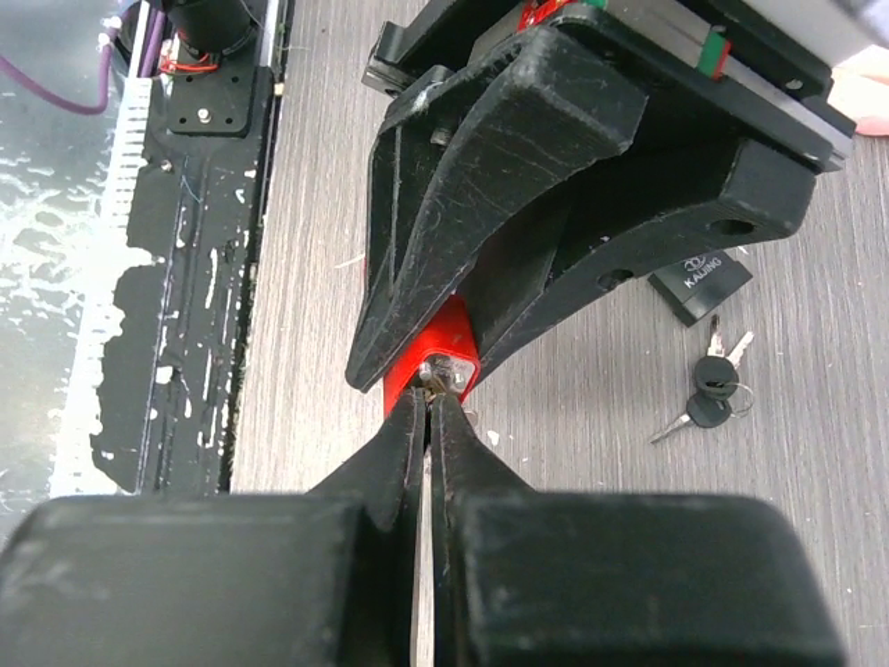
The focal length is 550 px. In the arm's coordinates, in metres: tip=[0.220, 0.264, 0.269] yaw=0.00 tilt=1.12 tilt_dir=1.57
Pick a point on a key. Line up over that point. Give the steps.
Key: at (709, 413)
Where the gripper would land: (434, 449)
Offset right in the picture ≈ 0.196 m
Offset up in the picture ≈ 0.025 m
Picture right, in the arm's axes = (cos(yaw), sin(yaw)) = (cos(0.00), sin(0.00)) = (1.000, 0.000)
Picture up, in the arm's axes = (-sin(yaw), cos(yaw)) = (0.000, 1.000)
Move = offset right × picture right + offset up × picture up = 0.196 × (1.000, 0.000) + 0.025 × (0.000, 1.000) = (0.196, 0.025) m
New position = tip + move = (0.220, 0.264) + (0.196, 0.025) = (0.416, 0.289) m
Distance to move = √(0.196² + 0.025²) = 0.198 m
Already lined up (within 0.02 m)? 0.198 ≥ 0.02, so no
